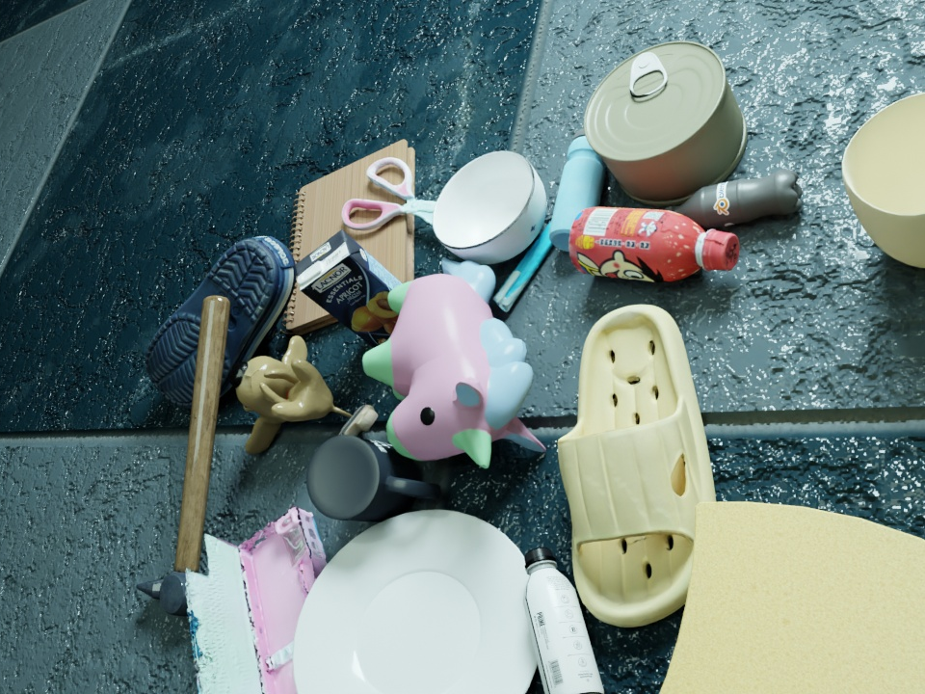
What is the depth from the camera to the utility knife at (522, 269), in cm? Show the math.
Edge pixels: (549, 229), (496, 306)
Real span parallel to the image plane: about 8.9 cm
Span in the image = sqrt((549 - 496)^2 + (306 - 229)^2) = 93 px
Focal length: about 880 px
Depth = focal length * real span / span in the image = 880 * 8.9 / 93 = 84.2 cm
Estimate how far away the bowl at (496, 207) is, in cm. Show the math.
Edge pixels: (433, 208), (546, 208)
Real span parallel to the image plane: about 11.0 cm
Span in the image = 546 - 433 = 113 px
Depth = focal length * real span / span in the image = 880 * 11.0 / 113 = 85.7 cm
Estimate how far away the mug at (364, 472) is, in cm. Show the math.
Edge pixels: (307, 472), (440, 489)
Real span parallel to the image plane: about 11.6 cm
Span in the image = sqrt((440 - 307)^2 + (489 - 472)^2) = 134 px
Depth = focal length * real span / span in the image = 880 * 11.6 / 134 = 76.2 cm
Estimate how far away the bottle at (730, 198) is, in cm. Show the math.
Edge pixels: (674, 209), (798, 178)
Real span parallel to the image plane: about 10.6 cm
Span in the image = sqrt((798 - 674)^2 + (209 - 178)^2) = 128 px
Depth = focal length * real span / span in the image = 880 * 10.6 / 128 = 72.9 cm
